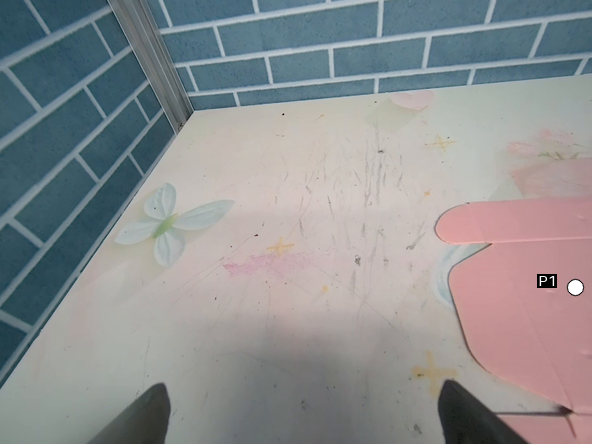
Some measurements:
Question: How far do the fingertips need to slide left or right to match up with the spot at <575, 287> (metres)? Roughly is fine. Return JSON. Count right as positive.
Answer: {"right_m": 0.18}

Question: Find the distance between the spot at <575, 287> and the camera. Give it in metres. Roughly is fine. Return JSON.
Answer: {"result_m": 0.18}

